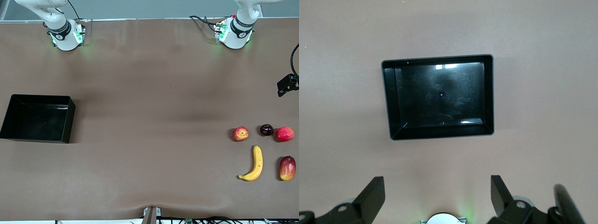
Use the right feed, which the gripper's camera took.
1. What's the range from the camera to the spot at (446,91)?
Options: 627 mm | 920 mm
627 mm
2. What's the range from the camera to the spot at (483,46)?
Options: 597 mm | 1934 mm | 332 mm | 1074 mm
597 mm
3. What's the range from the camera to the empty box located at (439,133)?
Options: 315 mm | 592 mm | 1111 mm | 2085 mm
592 mm
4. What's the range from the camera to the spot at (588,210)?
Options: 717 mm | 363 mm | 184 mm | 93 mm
717 mm
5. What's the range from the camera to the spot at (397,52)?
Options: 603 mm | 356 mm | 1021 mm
603 mm
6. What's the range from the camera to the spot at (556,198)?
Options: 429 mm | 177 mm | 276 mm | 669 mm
177 mm
